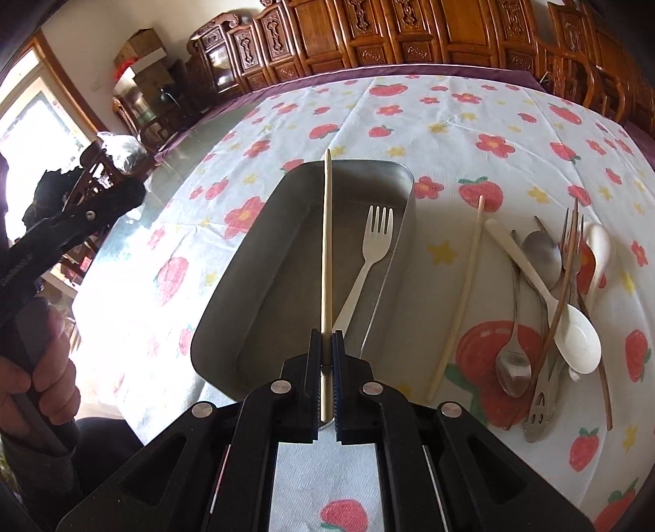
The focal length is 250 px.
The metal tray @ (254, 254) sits 211 millimetres from the camera.
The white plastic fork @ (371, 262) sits 209 millimetres from the camera.
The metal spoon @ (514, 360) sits 132 millimetres from the camera.
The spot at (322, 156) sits 323 millimetres from the camera.
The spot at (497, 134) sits 249 millimetres from the camera.
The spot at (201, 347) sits 169 millimetres from the camera.
